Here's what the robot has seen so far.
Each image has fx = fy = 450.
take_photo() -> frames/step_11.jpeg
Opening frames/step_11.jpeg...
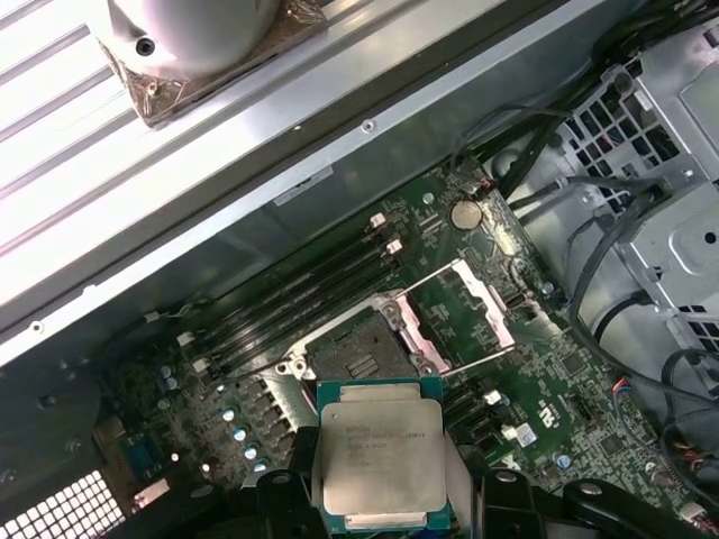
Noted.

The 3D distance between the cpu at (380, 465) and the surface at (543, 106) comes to 25.8 cm.
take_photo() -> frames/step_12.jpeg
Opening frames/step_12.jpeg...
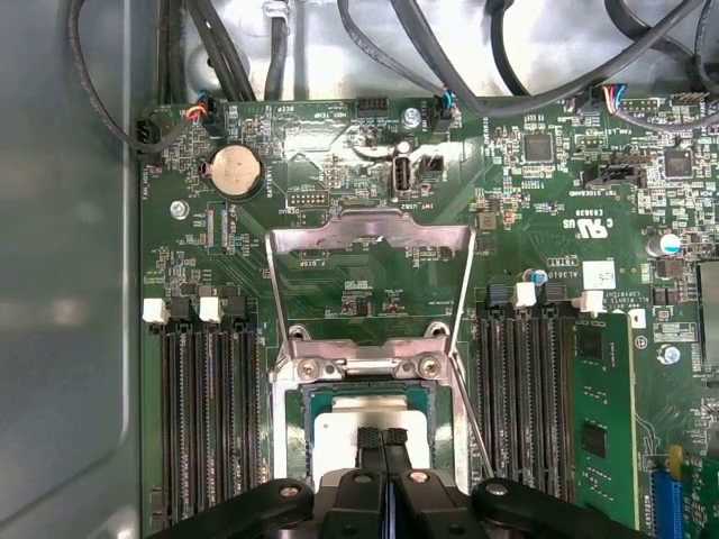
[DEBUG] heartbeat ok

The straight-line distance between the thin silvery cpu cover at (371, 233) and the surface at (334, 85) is 7.1 cm.
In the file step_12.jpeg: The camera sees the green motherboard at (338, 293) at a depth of 17.8 cm.
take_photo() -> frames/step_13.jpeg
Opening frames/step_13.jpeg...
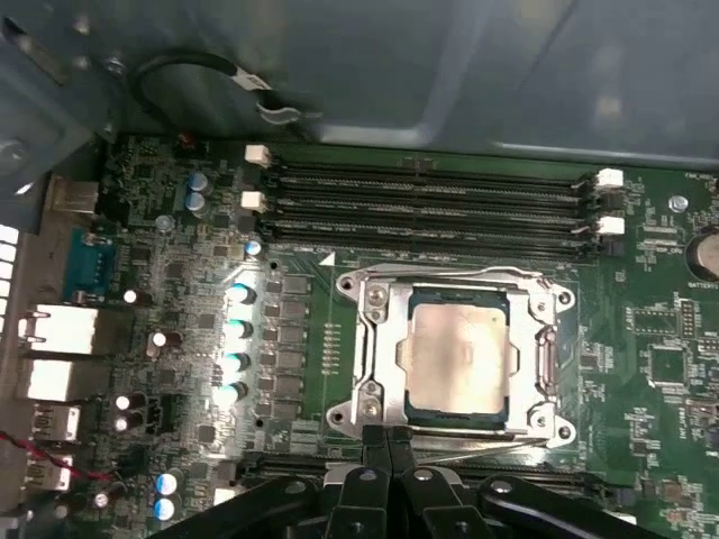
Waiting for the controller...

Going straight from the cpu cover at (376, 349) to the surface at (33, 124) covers 13.9 cm.
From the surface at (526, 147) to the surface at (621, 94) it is 4.7 cm.
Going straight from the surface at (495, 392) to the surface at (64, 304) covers 16.8 cm.
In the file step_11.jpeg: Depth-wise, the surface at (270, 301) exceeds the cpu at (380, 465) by 15.0 cm.
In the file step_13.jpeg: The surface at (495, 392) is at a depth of 17.9 cm.
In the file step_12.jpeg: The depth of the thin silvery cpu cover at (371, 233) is 17.8 cm.
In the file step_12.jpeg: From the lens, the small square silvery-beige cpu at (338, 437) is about 16.5 cm away.
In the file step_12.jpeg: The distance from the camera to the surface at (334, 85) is 19.6 cm.
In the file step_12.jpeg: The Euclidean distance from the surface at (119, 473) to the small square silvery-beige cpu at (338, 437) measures 8.1 cm.
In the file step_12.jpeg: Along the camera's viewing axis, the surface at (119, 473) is 16.2 cm out.
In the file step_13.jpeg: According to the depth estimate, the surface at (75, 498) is 17.3 cm from the camera.
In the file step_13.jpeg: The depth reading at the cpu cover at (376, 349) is 18.2 cm.
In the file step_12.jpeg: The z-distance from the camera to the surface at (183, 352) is 17.3 cm.
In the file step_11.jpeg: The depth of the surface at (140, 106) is 33.1 cm.
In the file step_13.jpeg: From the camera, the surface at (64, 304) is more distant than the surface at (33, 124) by 3.2 cm.
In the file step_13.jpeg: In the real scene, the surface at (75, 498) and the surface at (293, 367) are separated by 9.9 cm, point to point.
